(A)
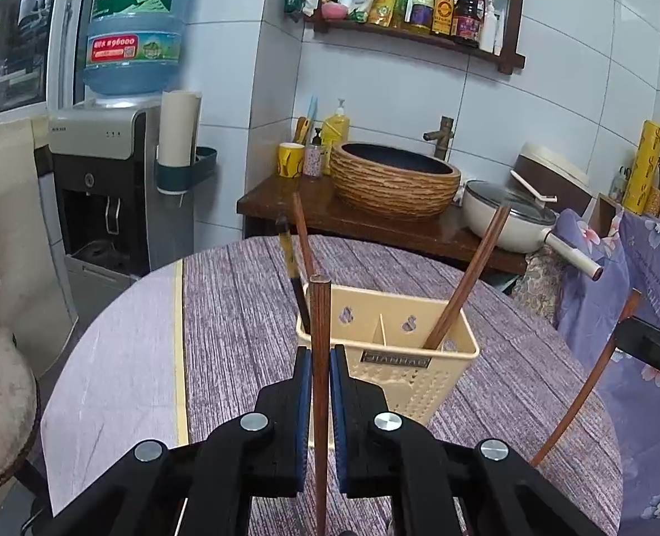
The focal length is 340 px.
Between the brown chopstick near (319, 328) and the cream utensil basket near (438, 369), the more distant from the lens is the cream utensil basket.
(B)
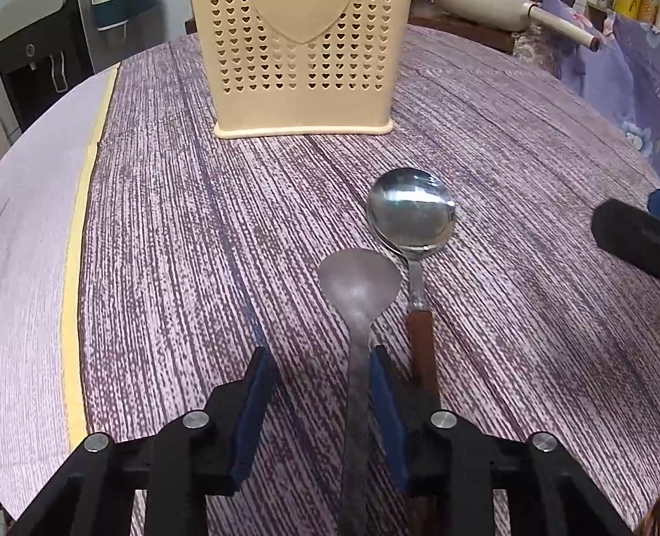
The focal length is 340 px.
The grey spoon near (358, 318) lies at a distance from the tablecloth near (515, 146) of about 21.5 cm.
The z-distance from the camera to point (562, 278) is 15.9 cm.
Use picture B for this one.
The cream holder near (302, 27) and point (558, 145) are 25.0 cm apart.
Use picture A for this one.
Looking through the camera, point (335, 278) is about 59.6 cm away.
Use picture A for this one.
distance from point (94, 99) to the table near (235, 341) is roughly 76.5 cm
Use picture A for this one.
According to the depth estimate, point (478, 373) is 44.0 cm from the camera.
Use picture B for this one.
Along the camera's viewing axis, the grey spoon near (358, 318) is 14.2 cm out.
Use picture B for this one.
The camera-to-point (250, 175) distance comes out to 20.1 cm.
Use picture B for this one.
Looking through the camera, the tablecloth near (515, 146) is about 24.3 cm away.
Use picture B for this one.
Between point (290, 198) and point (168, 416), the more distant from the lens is point (290, 198).
